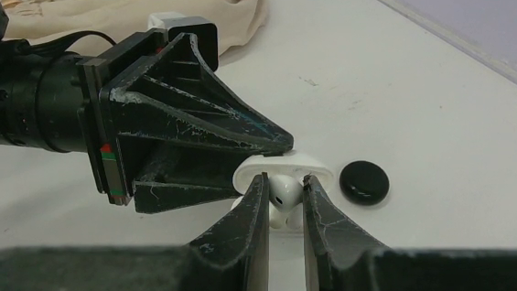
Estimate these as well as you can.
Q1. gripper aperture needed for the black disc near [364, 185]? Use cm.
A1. Roughly 4.8 cm.

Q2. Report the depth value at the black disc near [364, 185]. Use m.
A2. Looks like 0.342 m.

